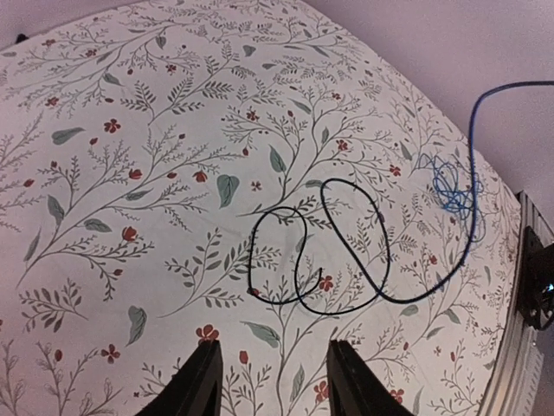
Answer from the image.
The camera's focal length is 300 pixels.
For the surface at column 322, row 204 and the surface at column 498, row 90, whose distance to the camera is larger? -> the surface at column 498, row 90
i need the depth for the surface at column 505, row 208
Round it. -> around 41 centimeters
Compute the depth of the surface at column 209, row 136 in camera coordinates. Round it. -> around 27 centimeters
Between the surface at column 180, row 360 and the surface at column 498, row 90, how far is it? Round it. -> around 64 centimeters
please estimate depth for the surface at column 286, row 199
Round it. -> around 26 centimeters
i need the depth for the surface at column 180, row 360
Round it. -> around 17 centimeters
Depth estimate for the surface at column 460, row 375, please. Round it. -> around 23 centimeters
